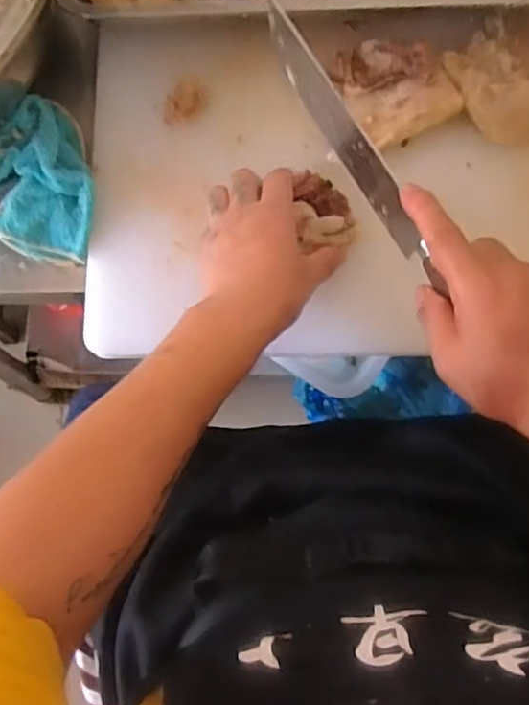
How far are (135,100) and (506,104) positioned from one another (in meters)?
0.320

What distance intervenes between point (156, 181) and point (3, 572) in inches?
14.64

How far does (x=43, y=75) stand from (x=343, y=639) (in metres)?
0.615

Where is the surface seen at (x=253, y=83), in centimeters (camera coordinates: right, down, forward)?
(-0.7, -22.9, 58.4)

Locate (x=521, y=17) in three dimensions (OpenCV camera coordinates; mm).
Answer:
(226, -288, 582)

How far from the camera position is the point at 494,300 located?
369 millimetres

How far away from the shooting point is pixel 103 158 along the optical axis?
595 millimetres

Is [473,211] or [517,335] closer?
[517,335]

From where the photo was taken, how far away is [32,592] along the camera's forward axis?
0.327 meters

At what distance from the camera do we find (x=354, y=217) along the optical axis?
549 mm

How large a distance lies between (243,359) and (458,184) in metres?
0.272

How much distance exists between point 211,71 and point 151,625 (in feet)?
1.539

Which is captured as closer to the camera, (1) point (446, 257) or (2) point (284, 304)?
(1) point (446, 257)

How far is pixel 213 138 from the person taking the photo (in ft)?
1.940

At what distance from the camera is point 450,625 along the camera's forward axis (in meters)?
0.290

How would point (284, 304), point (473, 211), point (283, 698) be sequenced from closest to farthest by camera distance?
point (283, 698), point (284, 304), point (473, 211)

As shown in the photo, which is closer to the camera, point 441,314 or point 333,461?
point 441,314

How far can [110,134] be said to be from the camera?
598mm

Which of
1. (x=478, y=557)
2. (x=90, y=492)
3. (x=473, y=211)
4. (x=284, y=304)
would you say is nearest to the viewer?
(x=90, y=492)

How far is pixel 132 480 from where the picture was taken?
36.7cm

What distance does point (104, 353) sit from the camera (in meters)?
0.552

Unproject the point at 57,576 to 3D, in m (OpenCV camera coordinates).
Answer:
(-0.107, 0.118, 0.332)

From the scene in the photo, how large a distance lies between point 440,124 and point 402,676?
0.459 meters
